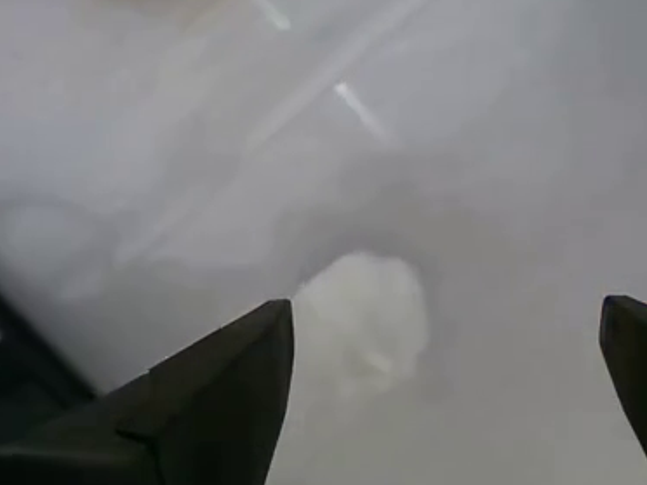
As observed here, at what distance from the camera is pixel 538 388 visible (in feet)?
0.78

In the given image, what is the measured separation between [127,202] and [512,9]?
17.9cm

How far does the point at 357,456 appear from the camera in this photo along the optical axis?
0.823 ft

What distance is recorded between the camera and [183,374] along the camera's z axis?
0.07 metres

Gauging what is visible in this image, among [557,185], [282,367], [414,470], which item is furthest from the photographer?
[414,470]

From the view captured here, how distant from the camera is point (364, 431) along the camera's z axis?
0.817 ft

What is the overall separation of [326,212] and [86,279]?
0.11 meters

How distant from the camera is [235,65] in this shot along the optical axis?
9.29 inches

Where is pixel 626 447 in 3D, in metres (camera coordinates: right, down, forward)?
(0.135, 0.092, 0.238)

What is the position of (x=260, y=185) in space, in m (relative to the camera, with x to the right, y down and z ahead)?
(-0.026, -0.024, 0.241)

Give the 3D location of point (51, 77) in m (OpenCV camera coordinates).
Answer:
(-0.111, -0.068, 0.244)

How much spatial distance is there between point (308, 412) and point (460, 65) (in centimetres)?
16.2

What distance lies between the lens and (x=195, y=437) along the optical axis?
7.0 cm

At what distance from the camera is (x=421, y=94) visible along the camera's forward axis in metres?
0.23

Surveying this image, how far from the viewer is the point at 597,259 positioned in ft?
0.76

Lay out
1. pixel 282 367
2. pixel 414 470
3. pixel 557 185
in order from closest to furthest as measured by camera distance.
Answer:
1. pixel 282 367
2. pixel 557 185
3. pixel 414 470

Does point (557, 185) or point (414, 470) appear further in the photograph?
point (414, 470)

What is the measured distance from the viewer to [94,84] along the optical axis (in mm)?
243

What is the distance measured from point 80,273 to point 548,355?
204 millimetres

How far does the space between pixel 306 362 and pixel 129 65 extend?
144 mm

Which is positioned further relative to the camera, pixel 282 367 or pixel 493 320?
pixel 493 320

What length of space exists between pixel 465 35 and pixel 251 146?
0.10 m
